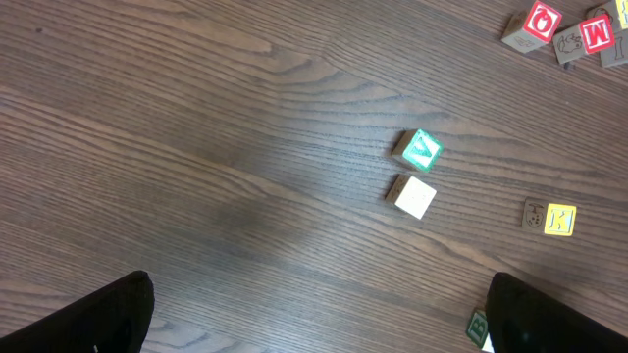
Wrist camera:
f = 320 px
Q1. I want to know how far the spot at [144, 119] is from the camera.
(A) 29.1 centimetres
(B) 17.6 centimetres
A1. (A)

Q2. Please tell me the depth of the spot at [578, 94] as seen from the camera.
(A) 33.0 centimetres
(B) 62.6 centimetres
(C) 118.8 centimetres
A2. (A)

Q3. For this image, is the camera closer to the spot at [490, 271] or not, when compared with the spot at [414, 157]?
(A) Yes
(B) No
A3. (B)

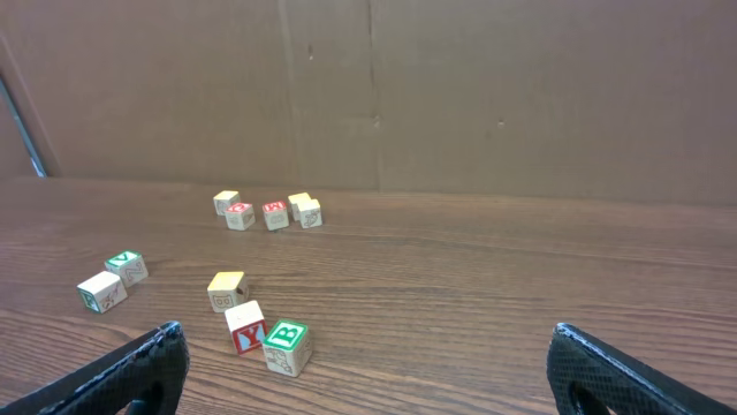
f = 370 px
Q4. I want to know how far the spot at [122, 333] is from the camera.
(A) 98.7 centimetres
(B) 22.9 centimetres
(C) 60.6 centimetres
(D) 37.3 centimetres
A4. (D)

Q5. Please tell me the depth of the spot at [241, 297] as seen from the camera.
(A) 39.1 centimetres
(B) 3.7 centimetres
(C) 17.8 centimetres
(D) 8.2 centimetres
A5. (A)

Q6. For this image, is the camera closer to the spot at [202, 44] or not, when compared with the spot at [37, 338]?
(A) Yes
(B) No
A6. (B)

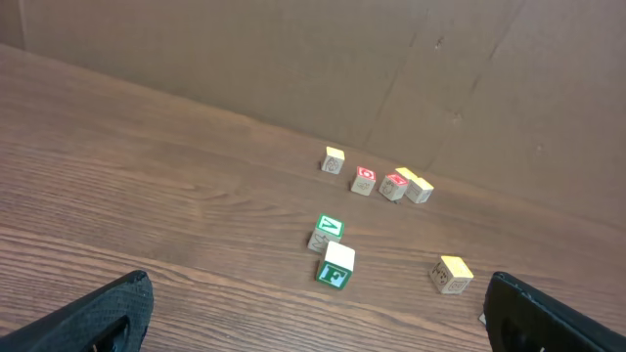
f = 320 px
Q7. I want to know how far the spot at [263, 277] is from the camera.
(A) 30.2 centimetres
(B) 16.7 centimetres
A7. (A)

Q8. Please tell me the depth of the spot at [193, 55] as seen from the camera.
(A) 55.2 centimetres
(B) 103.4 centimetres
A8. (A)

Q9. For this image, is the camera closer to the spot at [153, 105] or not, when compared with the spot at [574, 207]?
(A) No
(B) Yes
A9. (B)

